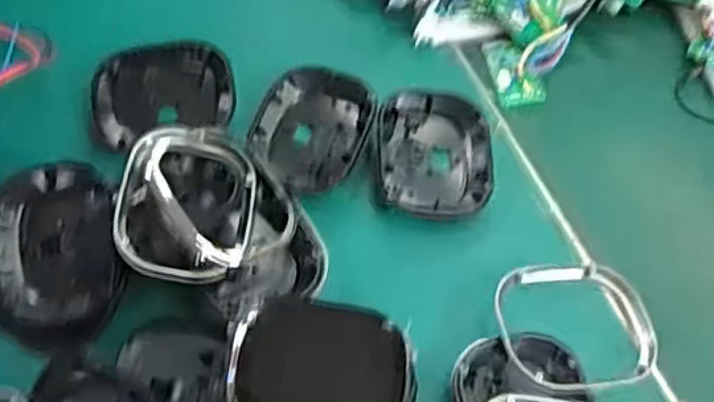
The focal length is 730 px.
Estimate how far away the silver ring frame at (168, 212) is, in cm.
68.3
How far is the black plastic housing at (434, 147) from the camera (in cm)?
73.7
